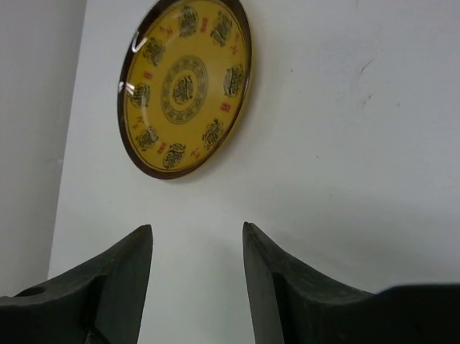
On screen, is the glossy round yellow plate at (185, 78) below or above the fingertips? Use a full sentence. In the picture, the glossy round yellow plate at (185, 78) is above the fingertips.
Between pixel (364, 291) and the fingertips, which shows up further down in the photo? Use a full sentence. Pixel (364, 291) is further down in the photo.
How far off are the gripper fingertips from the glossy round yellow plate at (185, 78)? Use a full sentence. The gap from the gripper tips to the glossy round yellow plate at (185, 78) is around 14.9 centimeters.
